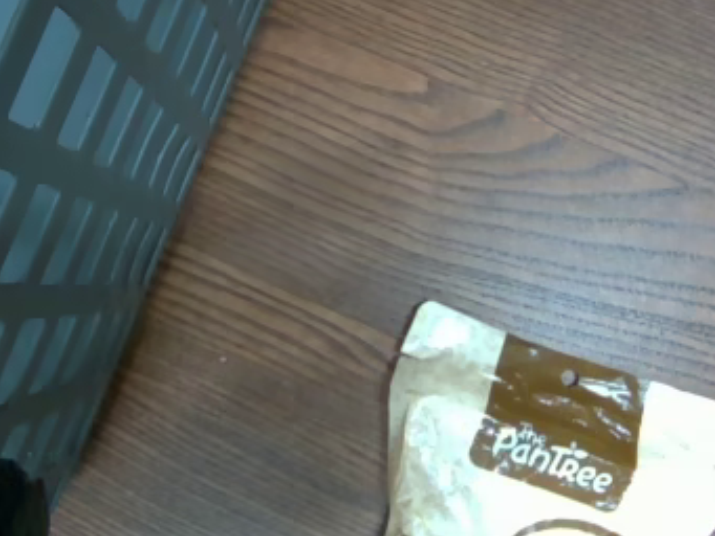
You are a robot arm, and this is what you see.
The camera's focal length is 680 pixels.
the spot at pixel (355, 281) vs the spot at pixel (103, 266) closest: the spot at pixel (103, 266)
true distance the spot at pixel (678, 411) to the spot at pixel (548, 281): 83 mm
the spot at pixel (577, 70) camera range: 327 mm
distance from the spot at pixel (577, 70) to the spot at pixel (430, 415): 180 mm
the spot at pixel (548, 281) depth: 322 mm
